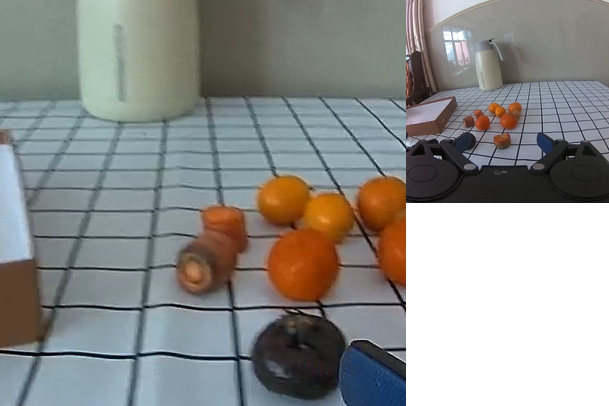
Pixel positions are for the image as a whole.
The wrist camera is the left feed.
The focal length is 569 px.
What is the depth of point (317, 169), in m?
0.467
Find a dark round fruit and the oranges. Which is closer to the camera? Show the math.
Dark round fruit: at (296, 355), depth: about 22.0 cm
Oranges: at (304, 264), depth: about 27.9 cm
Comparison: 22.0 < 27.9
Closer: dark round fruit
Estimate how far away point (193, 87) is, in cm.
61.1
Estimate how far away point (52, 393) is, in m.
0.235
